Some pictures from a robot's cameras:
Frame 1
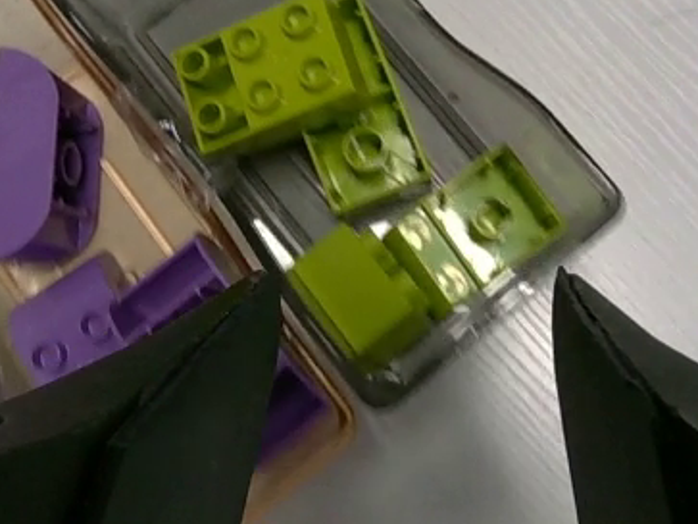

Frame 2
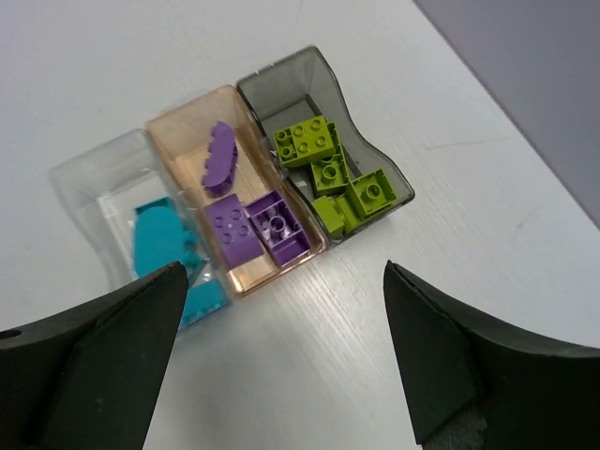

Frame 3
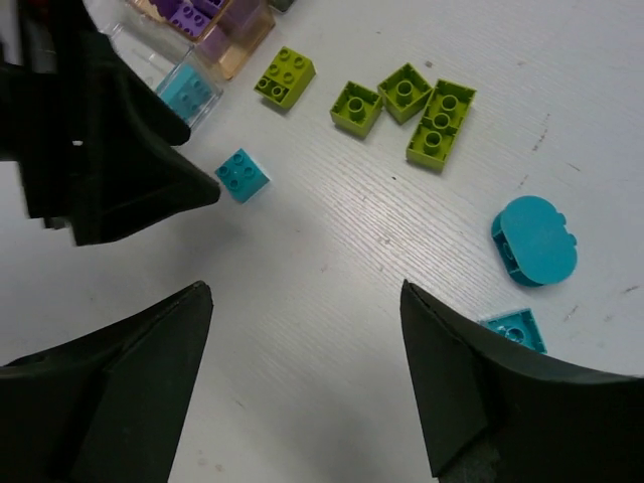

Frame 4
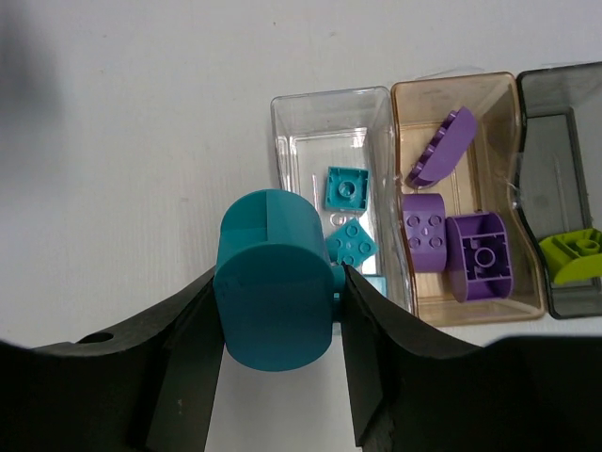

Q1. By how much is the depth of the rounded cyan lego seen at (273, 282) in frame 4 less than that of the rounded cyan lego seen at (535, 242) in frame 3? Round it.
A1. 15 centimetres

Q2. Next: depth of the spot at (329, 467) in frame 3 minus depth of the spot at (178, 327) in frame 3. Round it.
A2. 18 centimetres

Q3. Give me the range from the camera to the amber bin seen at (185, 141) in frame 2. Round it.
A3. 34 centimetres

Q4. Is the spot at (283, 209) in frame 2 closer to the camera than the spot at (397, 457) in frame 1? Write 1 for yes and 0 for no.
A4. 0

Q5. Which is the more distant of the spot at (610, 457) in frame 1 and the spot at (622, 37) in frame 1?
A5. the spot at (622, 37) in frame 1

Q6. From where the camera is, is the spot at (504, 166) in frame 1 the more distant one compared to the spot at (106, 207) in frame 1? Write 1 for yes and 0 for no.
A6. 0

